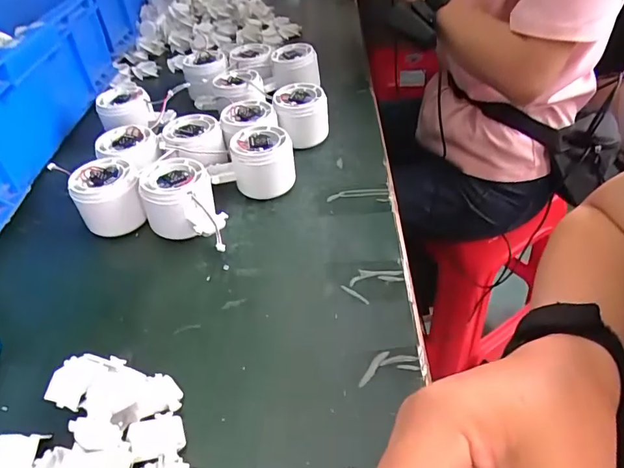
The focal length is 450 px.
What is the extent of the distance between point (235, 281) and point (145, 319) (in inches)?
2.83

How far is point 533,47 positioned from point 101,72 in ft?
1.838

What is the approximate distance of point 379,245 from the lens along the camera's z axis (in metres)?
0.375

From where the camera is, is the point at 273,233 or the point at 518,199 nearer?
the point at 273,233

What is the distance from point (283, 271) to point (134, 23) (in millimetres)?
568

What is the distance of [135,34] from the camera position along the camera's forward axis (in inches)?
28.04

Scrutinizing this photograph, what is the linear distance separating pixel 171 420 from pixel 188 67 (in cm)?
43.5

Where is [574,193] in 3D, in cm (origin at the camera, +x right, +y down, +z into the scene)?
(42.4, -6.6, 73.2)

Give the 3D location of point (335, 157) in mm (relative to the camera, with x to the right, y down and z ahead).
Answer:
(24, -81, 481)

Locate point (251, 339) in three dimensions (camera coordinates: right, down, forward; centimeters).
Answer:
(-4.2, 7.4, 31.9)

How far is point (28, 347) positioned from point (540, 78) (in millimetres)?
631

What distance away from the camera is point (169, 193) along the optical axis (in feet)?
1.199

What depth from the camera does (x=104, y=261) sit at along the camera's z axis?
39.0 centimetres

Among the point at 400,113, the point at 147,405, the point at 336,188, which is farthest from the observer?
the point at 400,113

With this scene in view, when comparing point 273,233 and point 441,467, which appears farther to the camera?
point 273,233

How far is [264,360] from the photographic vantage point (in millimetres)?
306

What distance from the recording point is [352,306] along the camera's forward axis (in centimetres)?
33.3

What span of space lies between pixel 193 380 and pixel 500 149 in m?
0.579

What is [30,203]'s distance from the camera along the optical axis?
0.441m

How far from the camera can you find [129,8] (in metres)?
0.705

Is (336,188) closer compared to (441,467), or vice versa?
(441,467)

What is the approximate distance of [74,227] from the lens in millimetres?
406

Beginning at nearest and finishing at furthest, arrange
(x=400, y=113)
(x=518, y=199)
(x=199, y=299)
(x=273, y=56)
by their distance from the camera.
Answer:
(x=199, y=299) < (x=273, y=56) < (x=518, y=199) < (x=400, y=113)
